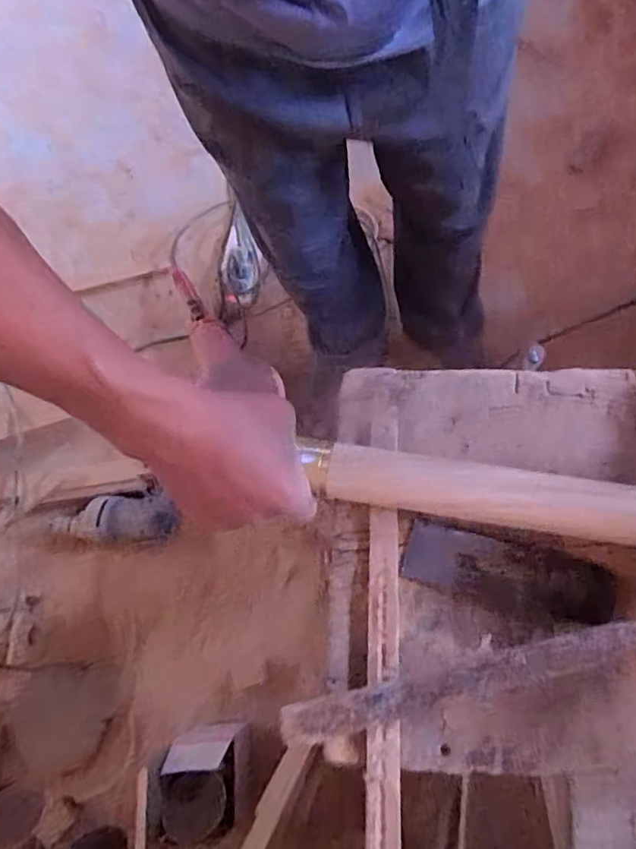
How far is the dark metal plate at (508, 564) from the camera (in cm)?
41.7
